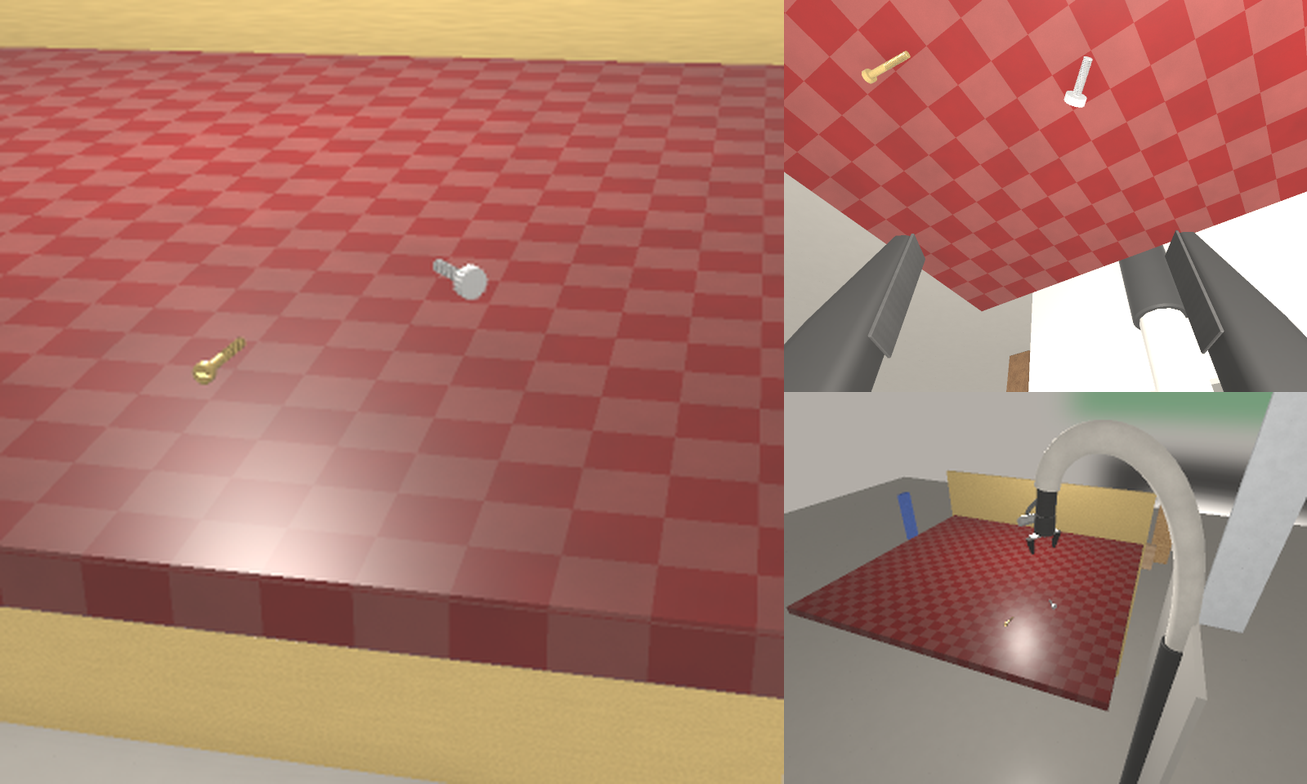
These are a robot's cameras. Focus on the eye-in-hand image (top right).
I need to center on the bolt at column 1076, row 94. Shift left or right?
right

